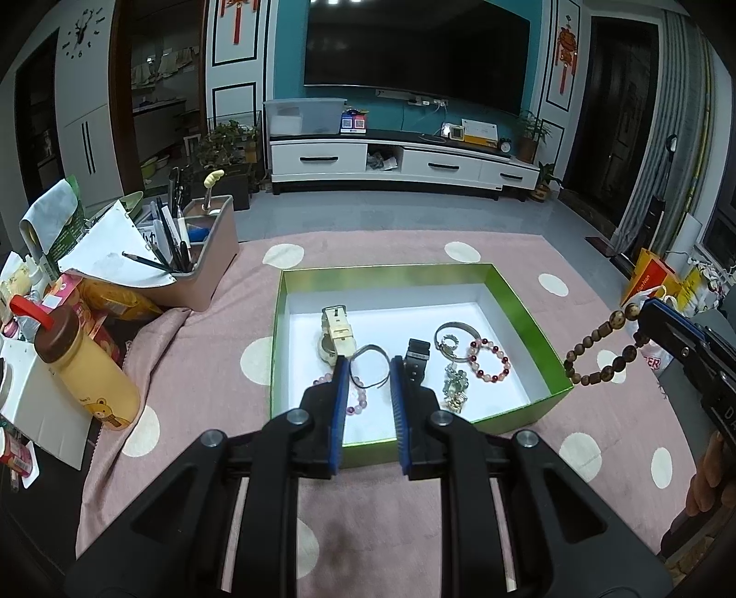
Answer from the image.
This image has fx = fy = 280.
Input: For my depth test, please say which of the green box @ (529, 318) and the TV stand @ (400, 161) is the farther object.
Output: The TV stand
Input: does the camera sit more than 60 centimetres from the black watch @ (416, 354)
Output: No
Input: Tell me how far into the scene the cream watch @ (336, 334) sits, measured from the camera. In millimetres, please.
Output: 271 millimetres
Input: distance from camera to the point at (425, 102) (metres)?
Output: 1.685 metres
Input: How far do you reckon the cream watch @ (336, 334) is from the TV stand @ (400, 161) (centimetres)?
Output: 172.5 centimetres
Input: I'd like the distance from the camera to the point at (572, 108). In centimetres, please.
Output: 170.8 centimetres
